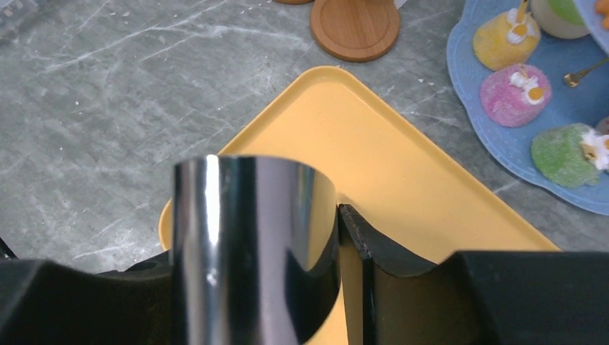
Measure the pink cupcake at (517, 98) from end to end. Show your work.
Actual size ≈ 5.2 cm
Endpoints: (505, 68), (527, 122)
Apparent size = √((527 − 505)² + (122 − 68)²) = 58 px
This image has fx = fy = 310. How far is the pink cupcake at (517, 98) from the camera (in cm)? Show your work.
Distance from the camera = focal length × actual size ÷ apparent size = 310 × 5.2 ÷ 58 = 27.8 cm
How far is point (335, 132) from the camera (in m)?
0.28
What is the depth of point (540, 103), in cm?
26.2
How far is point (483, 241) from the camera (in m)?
0.27
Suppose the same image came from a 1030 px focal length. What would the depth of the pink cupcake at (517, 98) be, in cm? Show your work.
Distance from the camera = focal length × actual size ÷ apparent size = 1030 × 5.2 ÷ 58 = 92.3 cm
